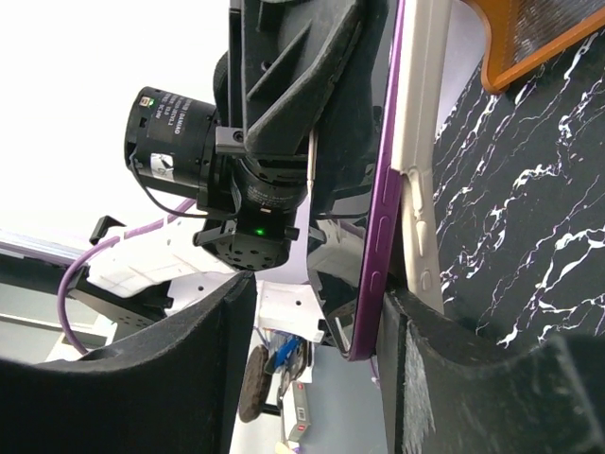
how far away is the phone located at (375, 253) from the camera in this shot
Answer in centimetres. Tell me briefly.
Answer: That's 11.4cm.
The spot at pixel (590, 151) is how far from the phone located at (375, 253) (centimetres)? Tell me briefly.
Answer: Roughly 38.2cm in a straight line.
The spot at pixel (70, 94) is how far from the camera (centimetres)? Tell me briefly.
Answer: Maybe 65.6cm.
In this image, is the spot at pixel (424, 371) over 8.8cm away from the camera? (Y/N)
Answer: N
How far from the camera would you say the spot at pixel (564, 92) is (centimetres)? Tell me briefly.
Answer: Depth: 43.2cm.
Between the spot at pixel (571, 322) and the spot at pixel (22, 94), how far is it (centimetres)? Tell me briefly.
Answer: 78.9cm
